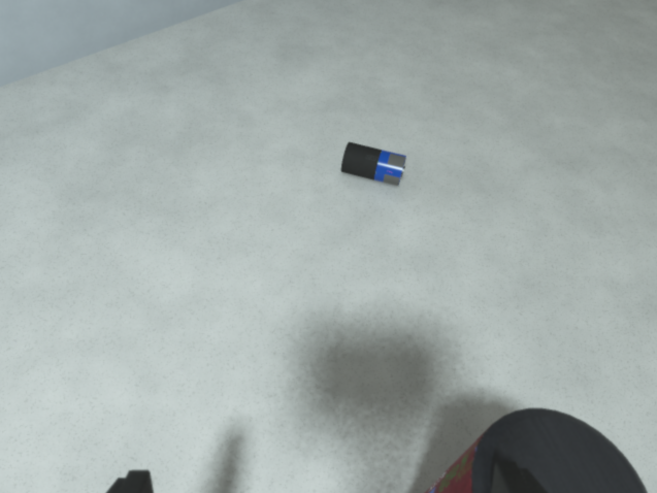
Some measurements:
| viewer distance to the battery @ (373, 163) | 390 mm. |
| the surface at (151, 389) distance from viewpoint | 282 mm. |
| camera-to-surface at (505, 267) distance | 359 mm. |
